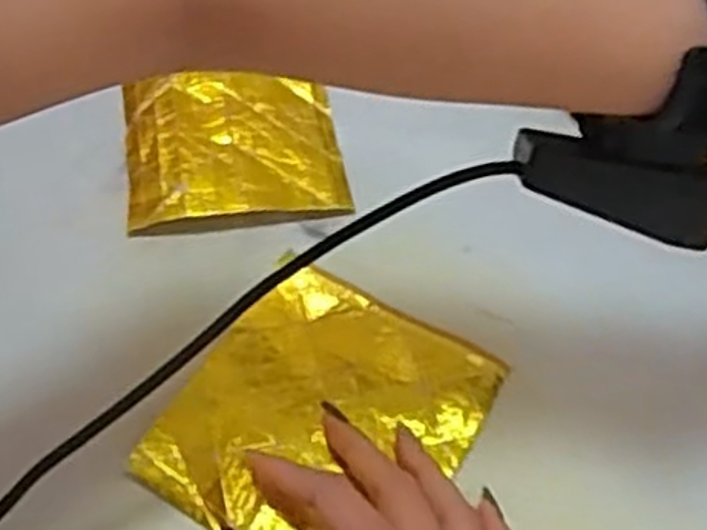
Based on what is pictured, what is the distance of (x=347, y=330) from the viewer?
1.529 feet

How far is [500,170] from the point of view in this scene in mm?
381

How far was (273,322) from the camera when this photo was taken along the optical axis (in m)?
0.464

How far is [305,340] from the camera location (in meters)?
0.462

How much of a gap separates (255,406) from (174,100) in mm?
175

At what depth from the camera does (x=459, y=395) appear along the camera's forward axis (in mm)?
453

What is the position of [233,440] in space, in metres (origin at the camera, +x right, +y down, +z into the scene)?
(-0.051, 0.073, 0.435)

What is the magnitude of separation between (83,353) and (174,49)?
20.3 centimetres

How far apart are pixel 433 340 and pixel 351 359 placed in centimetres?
3.6

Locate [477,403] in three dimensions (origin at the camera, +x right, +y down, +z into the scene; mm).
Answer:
(50, 57, 451)

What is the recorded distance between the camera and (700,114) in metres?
0.334

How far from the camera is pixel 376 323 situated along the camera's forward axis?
46.9cm

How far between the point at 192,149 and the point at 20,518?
0.199m

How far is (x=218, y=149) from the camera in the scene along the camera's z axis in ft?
1.680

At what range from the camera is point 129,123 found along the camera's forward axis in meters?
0.525

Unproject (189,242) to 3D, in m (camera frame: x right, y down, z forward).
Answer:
(-0.079, -0.011, 0.488)
